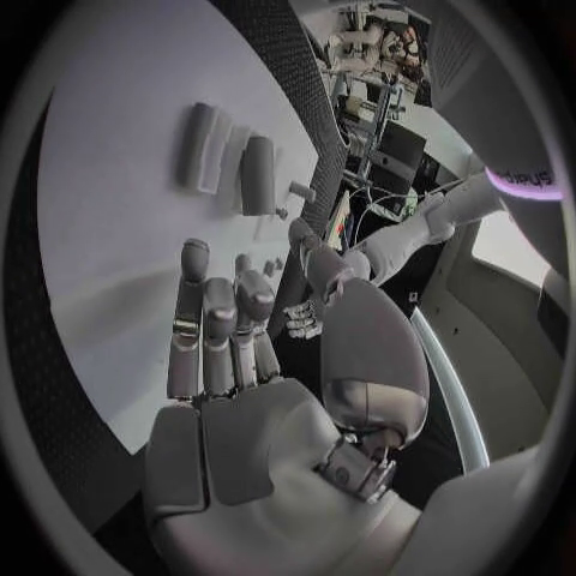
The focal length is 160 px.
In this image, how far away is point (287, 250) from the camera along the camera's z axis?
36.1 cm

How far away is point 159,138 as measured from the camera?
0.072 meters

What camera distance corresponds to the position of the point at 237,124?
12.0 cm

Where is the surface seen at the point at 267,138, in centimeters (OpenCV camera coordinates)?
(-1.6, -11.0, 12.4)

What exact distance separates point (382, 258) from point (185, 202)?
456mm

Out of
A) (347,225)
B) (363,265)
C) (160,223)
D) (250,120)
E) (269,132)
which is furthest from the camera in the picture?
(347,225)

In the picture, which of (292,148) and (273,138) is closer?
(273,138)

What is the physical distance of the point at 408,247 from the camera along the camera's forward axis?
1.254 feet

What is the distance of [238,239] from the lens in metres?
0.200

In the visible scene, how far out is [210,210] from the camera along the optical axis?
14.3 centimetres

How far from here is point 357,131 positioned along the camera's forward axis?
863mm

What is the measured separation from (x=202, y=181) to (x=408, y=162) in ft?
4.338

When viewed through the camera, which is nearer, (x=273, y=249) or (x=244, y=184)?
(x=244, y=184)

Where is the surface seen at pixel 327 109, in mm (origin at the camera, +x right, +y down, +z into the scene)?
(92, -305, 259)

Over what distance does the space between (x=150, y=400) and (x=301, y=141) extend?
1.234 ft

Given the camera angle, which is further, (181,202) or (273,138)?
(273,138)

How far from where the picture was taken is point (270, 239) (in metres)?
0.275

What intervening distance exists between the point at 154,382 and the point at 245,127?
23.9cm

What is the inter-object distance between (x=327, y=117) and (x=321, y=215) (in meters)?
0.255

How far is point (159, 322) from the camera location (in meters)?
0.130

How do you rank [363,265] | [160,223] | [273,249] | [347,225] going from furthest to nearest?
[347,225] > [363,265] > [273,249] > [160,223]

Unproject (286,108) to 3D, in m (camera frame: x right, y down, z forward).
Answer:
(0.003, -0.188, 0.163)

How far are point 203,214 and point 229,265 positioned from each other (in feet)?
0.250
